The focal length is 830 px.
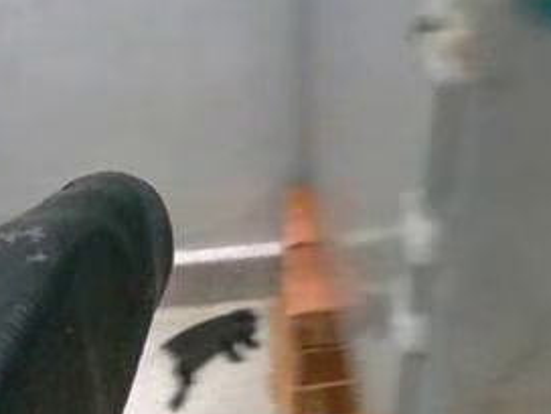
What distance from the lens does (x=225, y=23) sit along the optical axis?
0.857 metres

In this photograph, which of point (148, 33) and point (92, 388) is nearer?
point (92, 388)

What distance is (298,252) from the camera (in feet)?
2.926

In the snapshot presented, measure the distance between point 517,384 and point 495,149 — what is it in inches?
7.54

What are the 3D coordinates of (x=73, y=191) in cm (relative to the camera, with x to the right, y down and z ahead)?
(-2.2, -0.2, 9.3)

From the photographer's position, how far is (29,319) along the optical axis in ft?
0.224

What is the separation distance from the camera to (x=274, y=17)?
85.7cm

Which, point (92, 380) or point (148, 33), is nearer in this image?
point (92, 380)

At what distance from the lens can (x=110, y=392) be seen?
0.085 metres

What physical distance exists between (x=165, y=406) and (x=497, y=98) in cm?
77.0

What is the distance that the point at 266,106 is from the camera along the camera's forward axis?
36.47 inches

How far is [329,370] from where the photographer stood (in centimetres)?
89.0

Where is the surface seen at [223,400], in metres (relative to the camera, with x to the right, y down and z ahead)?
(-0.061, 0.233, 1.011)

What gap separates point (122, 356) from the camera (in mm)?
88

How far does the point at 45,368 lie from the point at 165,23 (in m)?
0.814

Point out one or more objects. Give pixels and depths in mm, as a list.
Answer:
- fridge (430, 43): 341 mm

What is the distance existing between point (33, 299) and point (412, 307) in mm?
384
